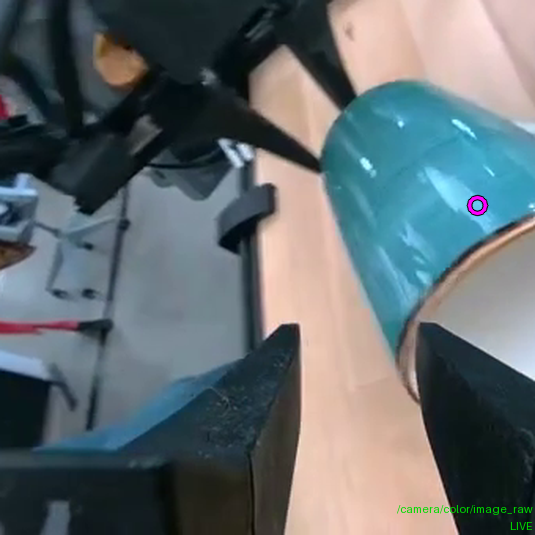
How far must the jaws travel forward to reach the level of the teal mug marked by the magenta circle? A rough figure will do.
3 centimetres.
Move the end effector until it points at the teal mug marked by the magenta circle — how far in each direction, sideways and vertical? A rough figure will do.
Right by 3 centimetres and up by 2 centimetres.
